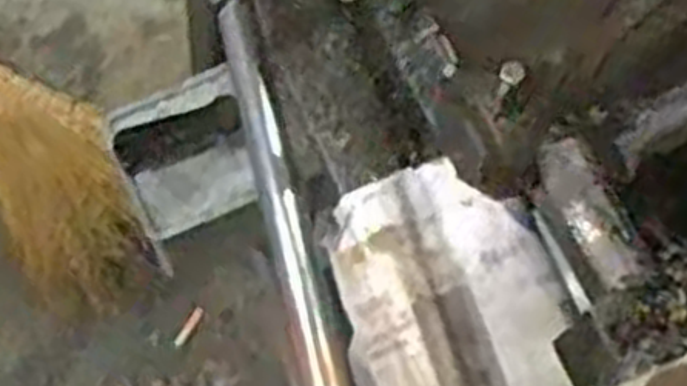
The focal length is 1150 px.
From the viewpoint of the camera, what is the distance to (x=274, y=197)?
0.468 meters

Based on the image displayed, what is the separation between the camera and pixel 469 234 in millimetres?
604

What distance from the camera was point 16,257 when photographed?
4.505ft

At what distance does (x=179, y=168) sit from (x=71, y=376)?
0.702 meters

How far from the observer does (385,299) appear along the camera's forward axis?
625mm

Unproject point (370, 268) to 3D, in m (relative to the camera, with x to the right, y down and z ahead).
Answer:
(0.014, 0.040, 0.626)

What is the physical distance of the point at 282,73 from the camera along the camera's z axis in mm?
662

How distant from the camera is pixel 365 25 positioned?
2.182ft

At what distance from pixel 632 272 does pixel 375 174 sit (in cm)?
20.3

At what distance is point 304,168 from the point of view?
0.663 meters

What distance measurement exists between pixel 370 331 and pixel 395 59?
0.498 feet

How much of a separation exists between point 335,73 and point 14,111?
0.835 m

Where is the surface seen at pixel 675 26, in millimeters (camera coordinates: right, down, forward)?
(119, -61, 422)

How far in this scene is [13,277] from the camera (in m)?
1.367

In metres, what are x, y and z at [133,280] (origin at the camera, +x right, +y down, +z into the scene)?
(-0.244, 0.102, 1.324)

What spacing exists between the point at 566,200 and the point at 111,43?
1.108 metres

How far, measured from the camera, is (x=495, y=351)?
0.591 meters
